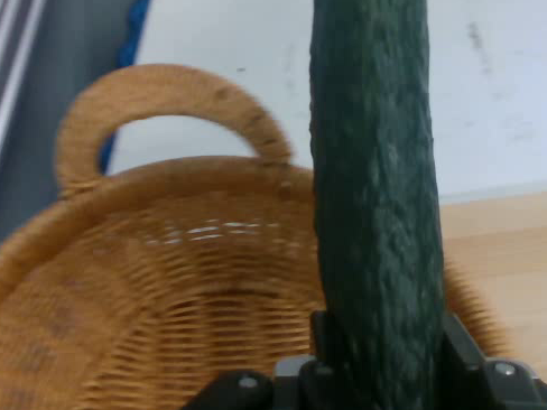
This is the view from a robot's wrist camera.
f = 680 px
Q: Please determine whether point <413, 187> is closer to the camera than point <240, 230>.
A: yes
Q: Find the depth of the cucumber at <377, 195>. In inches, please.
A: 5.6 inches
Q: How far is point <413, 401> from where the picture was taken? In inches, please.
A: 5.6 inches
Q: Estimate the distance that separates point <37, 383> and the cucumber at <377, 195>. In inches, please.
A: 9.9 inches
Q: Length of the straight line joining point <158, 223> and point <413, 401>? In inches, please.
A: 8.4 inches
Q: Tell me how far into the scene point <37, 383> sits, measured from the camera. In inches, please.
A: 13.0 inches
Q: Tell me whether point <456, 99> is closer to the camera than point <451, 334>.
A: no
Q: Find the distance between point <158, 223> and the camera. In inches, please.
A: 13.2 inches
